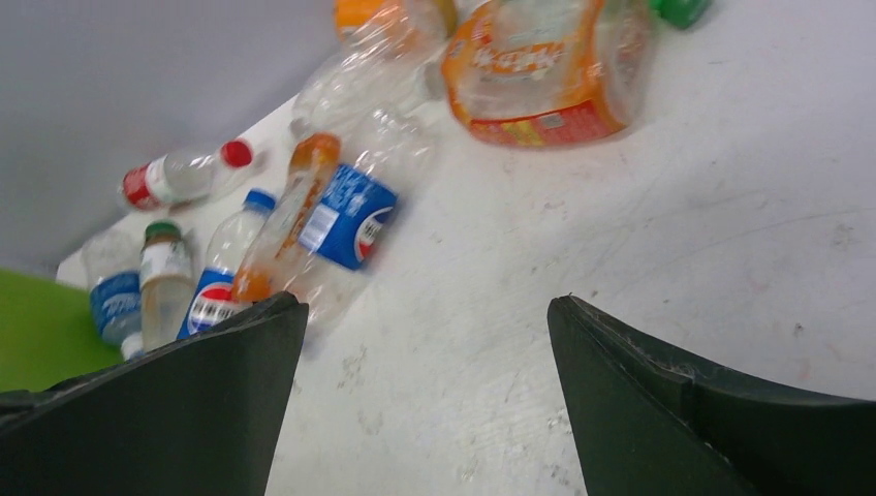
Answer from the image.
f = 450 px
Query: If this image were displayed mirrored, would the bottle seen at (214,305) show up on the left or right half?
Result: right
Query: Which side of the image centre has room free of the bottle seen at (214,305), right or left?
Result: right
Query: In an upside-down mirrored copy of this picture, flipped only top to bottom, which half holds the blue cap seen at (259,198): right or left?
Result: left
Query: Would pushing the blue cap seen at (259,198) toward the gripper mean moving it rightward in the camera's view?
Result: yes
Query: Starting a slow downward pan at the top of the picture, which would a viewer see before the other: the bottle seen at (214,305) or the blue cap seen at (259,198)?
Result: the blue cap
